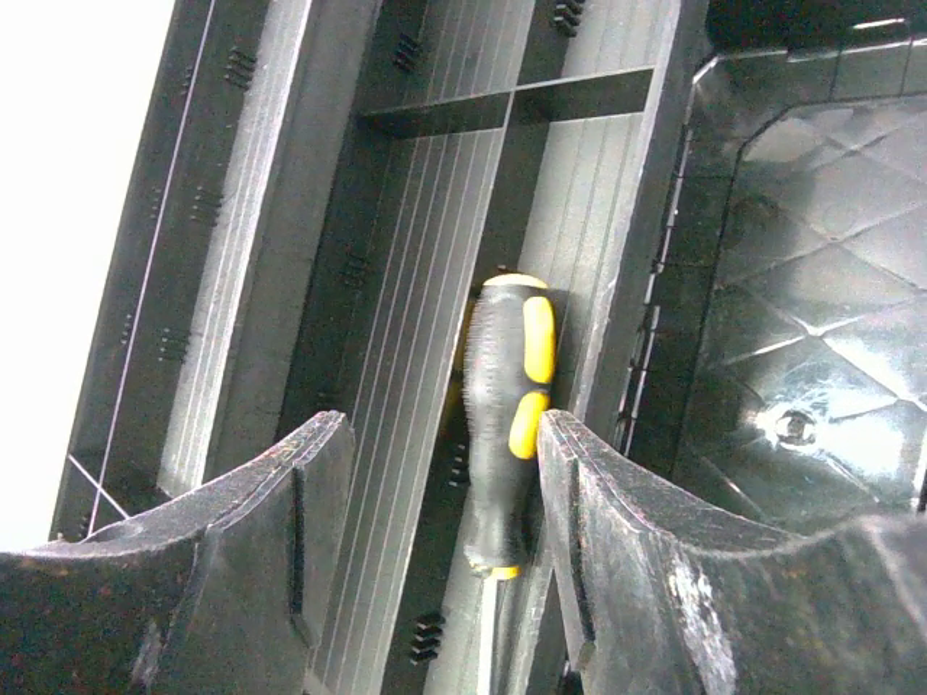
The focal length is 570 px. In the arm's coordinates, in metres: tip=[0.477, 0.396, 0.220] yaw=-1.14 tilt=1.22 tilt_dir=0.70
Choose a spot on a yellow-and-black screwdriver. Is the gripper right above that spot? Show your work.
Yellow-and-black screwdriver: pixel (506, 420)
Spot straight below the gripper: (534, 439)
Error right in the image ≈ -0.007 m
Error up in the image ≈ 0.006 m
Image right, in the arm's axes = (cos(yaw), sin(yaw)) = (cos(-1.14), sin(-1.14)) = (0.418, -0.909)
Image up, in the arm's axes = (-sin(yaw), cos(yaw)) = (0.909, 0.418)
Move = error right × image right + error up × image up = -0.007 × (0.418, -0.909) + 0.006 × (0.909, 0.418) = (0.003, 0.009) m
New position = tip + move = (0.477, 0.396) + (0.003, 0.009) = (0.480, 0.405) m
Length of the move = √(0.003² + 0.009²) = 0.009 m
Lined up (within 0.02 m)? 0.009 < 0.02, so yes
